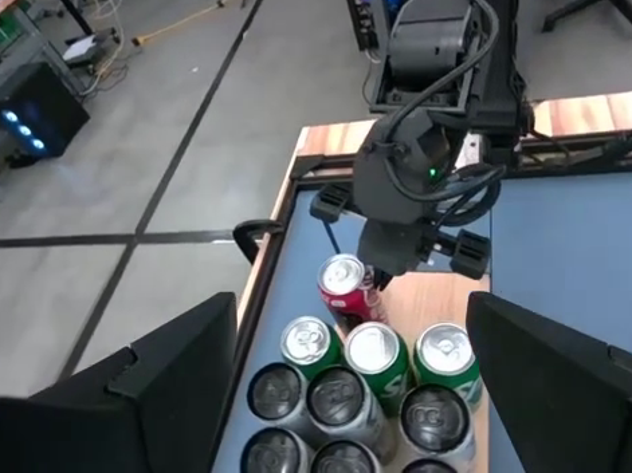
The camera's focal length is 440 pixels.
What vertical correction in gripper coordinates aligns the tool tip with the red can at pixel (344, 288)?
down: 16.8 cm
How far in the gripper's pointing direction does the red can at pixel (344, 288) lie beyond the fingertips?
34.3 cm
